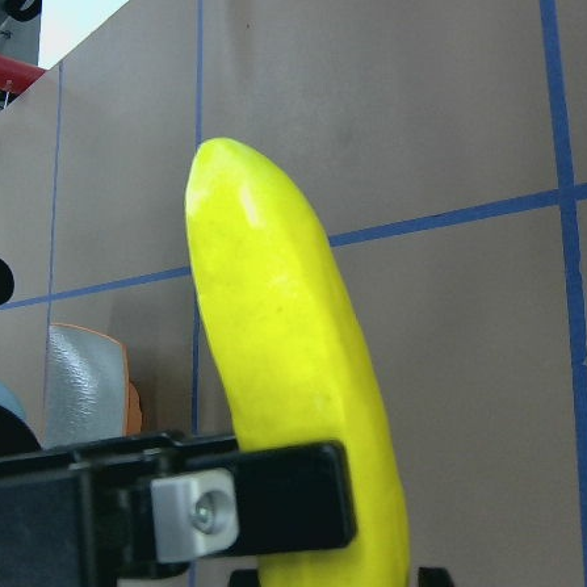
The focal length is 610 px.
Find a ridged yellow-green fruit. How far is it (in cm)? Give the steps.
Position in the image: (282, 330)
Endpoints: (223, 381), (366, 349)
Apparent span = sqrt((366 - 223)^2 + (381 - 349)^2) = 147 px
Real span ≈ 3.7 cm
Distance from the camera = focal length * real span / apparent span = 610 * 3.7 / 147 = 15.4 cm
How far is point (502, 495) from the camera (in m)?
0.396
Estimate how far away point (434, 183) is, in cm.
46.2
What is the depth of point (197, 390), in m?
0.666
